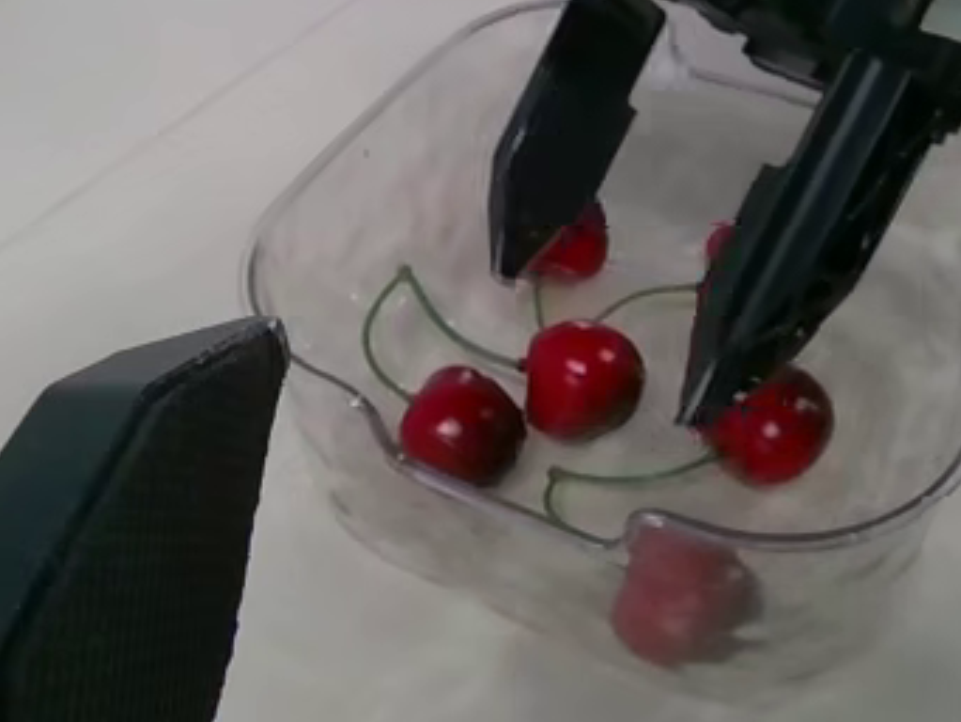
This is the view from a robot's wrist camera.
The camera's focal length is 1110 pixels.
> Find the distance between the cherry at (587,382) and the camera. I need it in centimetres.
27.0 centimetres
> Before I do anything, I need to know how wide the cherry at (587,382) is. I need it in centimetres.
3.0 centimetres
